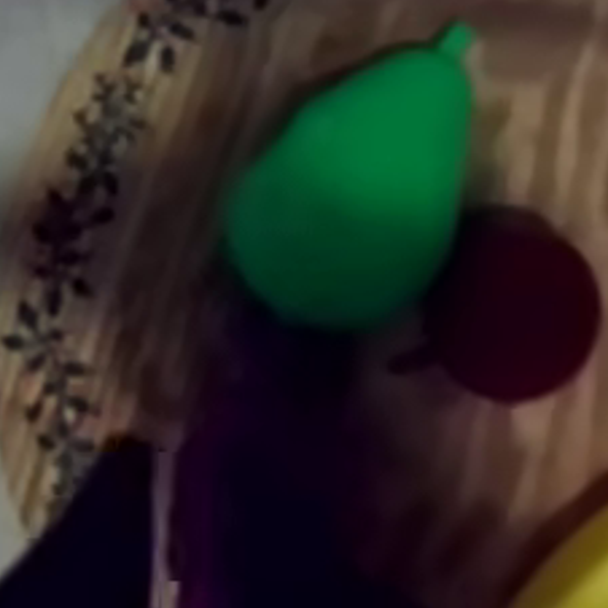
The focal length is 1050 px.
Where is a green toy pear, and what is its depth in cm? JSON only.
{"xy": [343, 200], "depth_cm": 26.0}
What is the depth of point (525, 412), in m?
0.30
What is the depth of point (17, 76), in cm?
32.4
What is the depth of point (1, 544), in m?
0.33
